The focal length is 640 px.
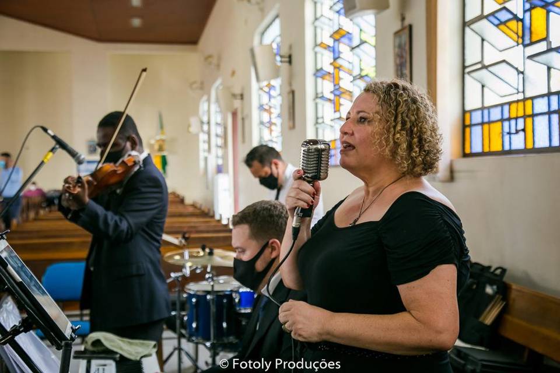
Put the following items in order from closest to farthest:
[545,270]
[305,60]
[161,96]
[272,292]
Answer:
[272,292], [545,270], [305,60], [161,96]

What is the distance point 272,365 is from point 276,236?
1.75 ft

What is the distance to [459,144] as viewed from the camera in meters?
3.65

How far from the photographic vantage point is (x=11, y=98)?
58.5ft

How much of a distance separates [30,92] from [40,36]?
2.67m

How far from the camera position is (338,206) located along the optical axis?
171 cm

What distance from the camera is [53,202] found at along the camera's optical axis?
16.1m

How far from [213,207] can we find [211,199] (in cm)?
31

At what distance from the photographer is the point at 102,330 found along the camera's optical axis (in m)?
2.98

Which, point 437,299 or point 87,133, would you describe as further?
point 87,133

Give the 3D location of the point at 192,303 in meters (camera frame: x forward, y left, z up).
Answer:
(4.40, 0.61, -0.81)

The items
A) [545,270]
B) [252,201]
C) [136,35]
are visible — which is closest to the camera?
[545,270]

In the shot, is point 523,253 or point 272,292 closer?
point 272,292

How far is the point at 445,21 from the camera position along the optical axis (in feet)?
12.0

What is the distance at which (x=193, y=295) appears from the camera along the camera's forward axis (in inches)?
172

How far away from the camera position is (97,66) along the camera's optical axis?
16.6 meters

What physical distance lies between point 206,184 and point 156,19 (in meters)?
4.07

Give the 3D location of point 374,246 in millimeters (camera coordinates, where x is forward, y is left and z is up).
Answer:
(1394, -207, -131)

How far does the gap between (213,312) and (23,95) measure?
615 inches

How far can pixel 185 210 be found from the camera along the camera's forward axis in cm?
1162

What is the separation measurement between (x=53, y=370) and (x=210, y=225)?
6196 millimetres

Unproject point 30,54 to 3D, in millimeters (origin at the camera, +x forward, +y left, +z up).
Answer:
(18016, 7041, 3731)

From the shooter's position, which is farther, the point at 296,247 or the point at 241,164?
the point at 241,164
